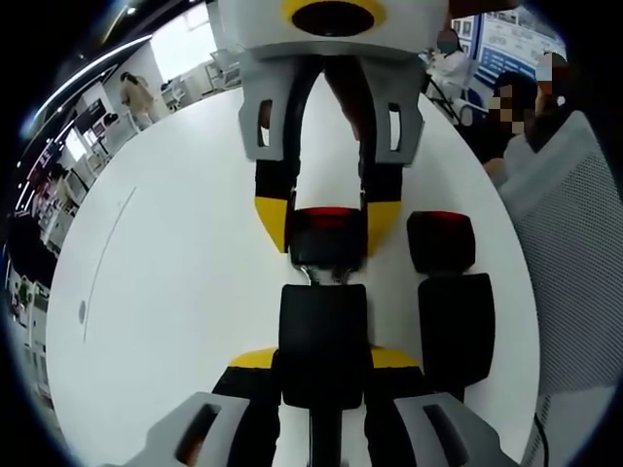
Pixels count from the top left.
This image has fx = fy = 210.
A string stretched from the point at (373, 232) to the point at (414, 279) would measure 53 mm.
Given the point at (373, 232) and the point at (373, 138), the farther one from the lens is the point at (373, 232).
The point at (237, 222) is at a depth of 187 mm.
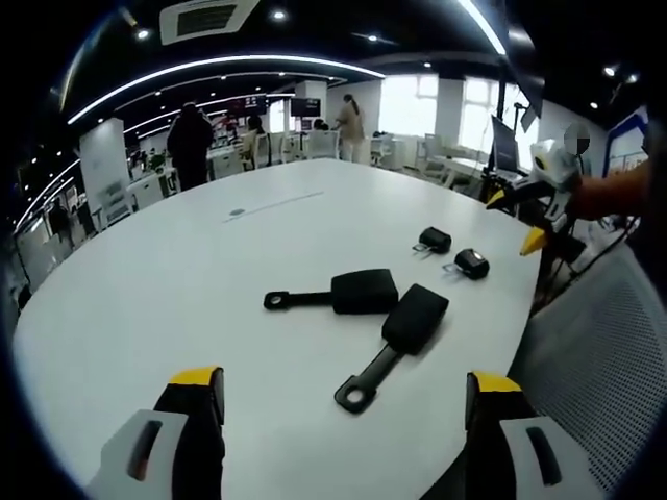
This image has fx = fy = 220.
A string stretched from the point at (501, 336) to the point at (437, 325) would measure 101 mm.
Given the point at (426, 407) and the point at (222, 182), the farther one from the lens is the point at (222, 182).
The point at (337, 175) is at a depth of 752 mm.
